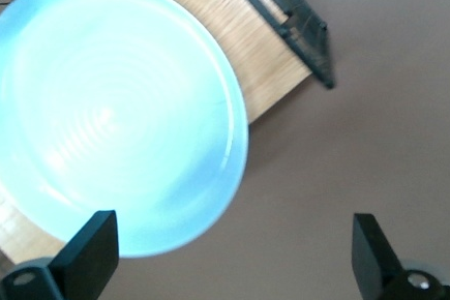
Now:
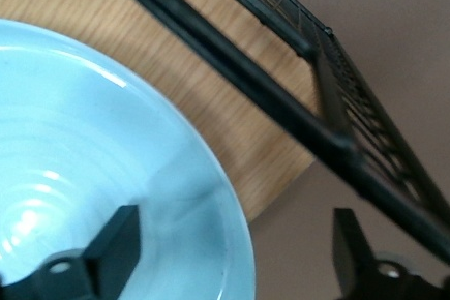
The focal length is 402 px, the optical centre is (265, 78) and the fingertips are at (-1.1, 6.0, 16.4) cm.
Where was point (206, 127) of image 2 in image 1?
[230, 60]
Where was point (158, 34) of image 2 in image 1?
[210, 1]
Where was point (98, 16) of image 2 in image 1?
out of view
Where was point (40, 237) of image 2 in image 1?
[118, 118]
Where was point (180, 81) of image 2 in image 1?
[218, 29]
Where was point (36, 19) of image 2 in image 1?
out of view
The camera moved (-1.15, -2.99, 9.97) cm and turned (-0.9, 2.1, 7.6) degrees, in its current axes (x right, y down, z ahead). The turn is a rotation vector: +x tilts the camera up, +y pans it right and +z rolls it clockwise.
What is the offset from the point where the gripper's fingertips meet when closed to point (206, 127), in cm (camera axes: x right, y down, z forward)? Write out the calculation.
Match in image 1: (230, 60)
Lens distortion: small
With the camera's turn undone = (230, 60) rotated by (0.9, -2.1, -7.6) degrees = (213, 59)
Shift in y = 59 - 127 = -68 px
Pixels from centre = 59 - 78 = -19 px
Depth = (focal length * move down - pixels from centre * move ahead) / shift = (402 * (-2.99) - (-19) * 9.97) / (-68) = (-1201.98 - (-189.43)) / (-68) = -1012.55 / (-68) = 14.9 cm
Right of the camera = (x - centre x) * depth / focal length = (206 - 265) * 14.9 / 402 = -2.2 cm
Down from the camera = (y - centre y) * depth / focal length = (127 - 78) * 14.9 / 402 = 1.8 cm
From the fingertips = (right, down, depth) - fingertips = (-2.2, 1.8, 14.9) - (-1.1, 6.0, 16.4) = (-1.1, -4.2, -1.5) cm
If I closed now, would that point be between the fingertips? no
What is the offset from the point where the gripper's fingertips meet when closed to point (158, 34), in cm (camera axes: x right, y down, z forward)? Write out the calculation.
Match in image 1: (210, 1)
Lens distortion: small
With the camera's turn undone = (210, 1) rotated by (0.9, -2.1, -7.6) degrees = (185, 3)
Shift in y = 3 - 34 = -31 px
Pixels from centre = 3 - 78 = -75 px
Depth = (focal length * move down - pixels from centre * move ahead) / shift = (402 * (-2.99) - (-75) * 9.97) / (-31) = (-1201.98 - (-747.75)) / (-31) = -454.23 / (-31) = 14.7 cm
Right of the camera = (x - centre x) * depth / focal length = (158 - 265) * 14.7 / 402 = -3.9 cm
Down from the camera = (y - centre y) * depth / focal length = (34 - 78) * 14.7 / 402 = -1.6 cm
From the fingertips = (right, down, depth) - fingertips = (-3.9, -1.6, 14.7) - (-1.1, 6.0, 16.4) = (-2.8, -7.6, -1.7) cm
If I closed now, would that point be between the fingertips? no
